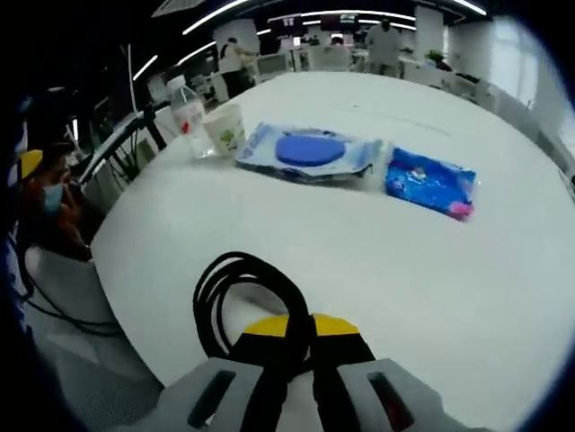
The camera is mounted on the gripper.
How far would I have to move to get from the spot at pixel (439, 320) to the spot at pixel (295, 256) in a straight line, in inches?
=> 6.1 inches
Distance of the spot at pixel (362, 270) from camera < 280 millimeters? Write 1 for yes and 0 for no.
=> 1
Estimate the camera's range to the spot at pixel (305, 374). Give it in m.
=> 0.119 meters
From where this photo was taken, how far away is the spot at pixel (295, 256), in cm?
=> 18.4 centimeters
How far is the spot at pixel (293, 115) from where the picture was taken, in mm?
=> 390 millimeters
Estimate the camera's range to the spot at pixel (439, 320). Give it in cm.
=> 11.9 centimeters
